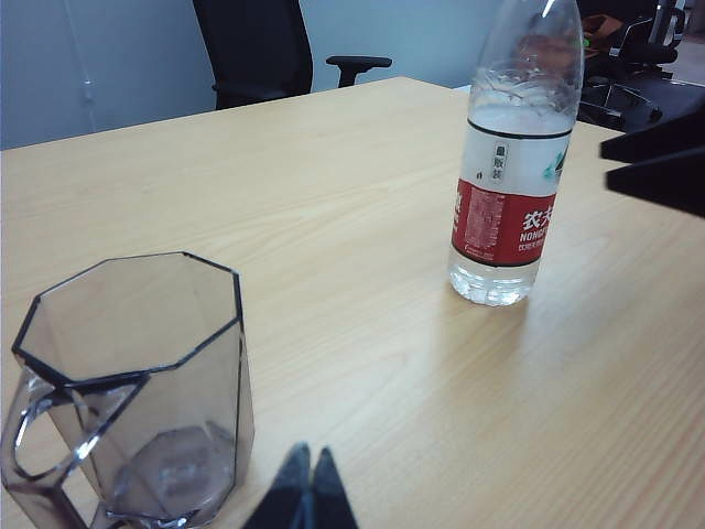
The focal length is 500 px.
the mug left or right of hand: Left.
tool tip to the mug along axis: 5.5 cm.
